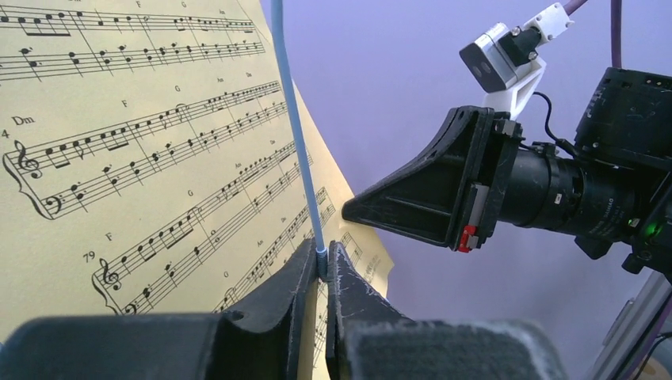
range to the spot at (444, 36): 447 mm
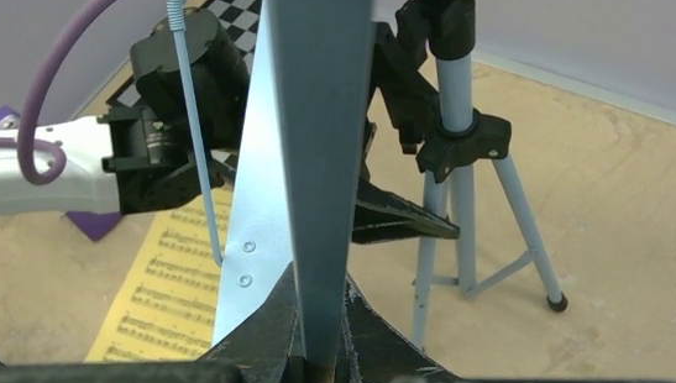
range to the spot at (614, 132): 682 mm
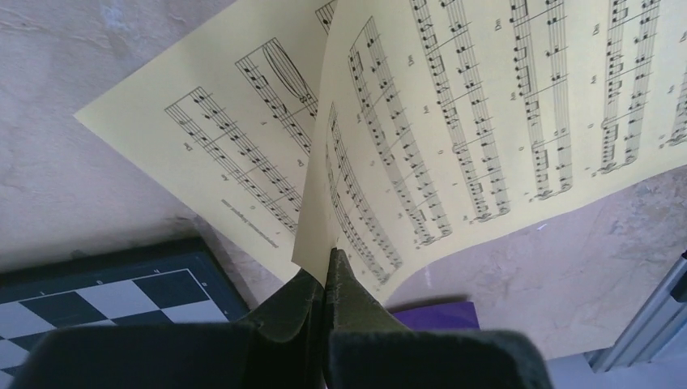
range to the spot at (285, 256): 244 mm
